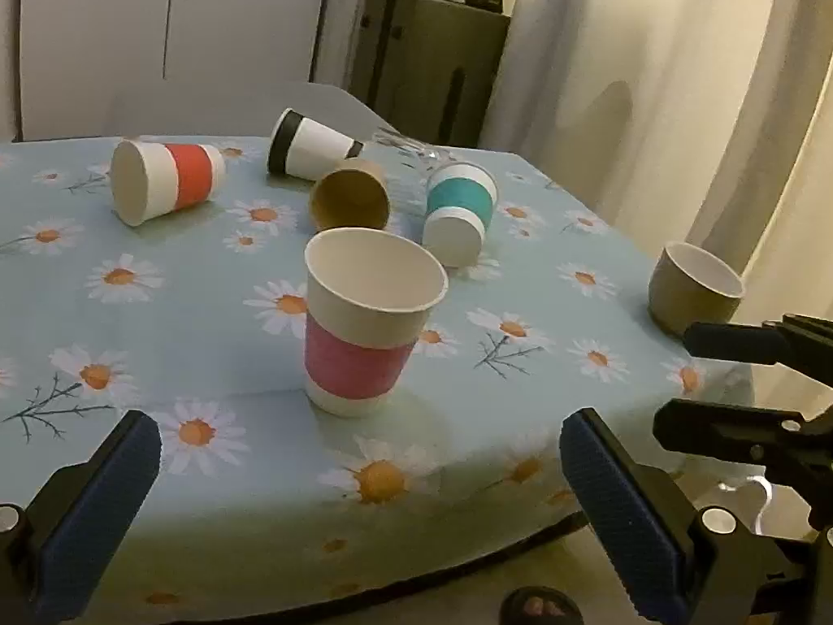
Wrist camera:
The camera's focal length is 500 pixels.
(1) can you tell me if the red-banded cup located at (x=167, y=180) is down or up from the pink-banded paper cup located at (x=366, y=322) in the picture?
A) down
B) up
Solution: B)
(2) Is the pink-banded paper cup located at (x=366, y=322) thinner than 0.1 m across?
A) No
B) Yes
Solution: B)
(3) quick one: does the olive cup located at (x=692, y=289) move right or left to get to the pink-banded paper cup located at (x=366, y=322)?
A) left
B) right
Solution: A)
(4) With the red-banded cup located at (x=167, y=180) as the reference, is the olive cup located at (x=692, y=289) to its left or right in the image?
A) left
B) right
Solution: B)
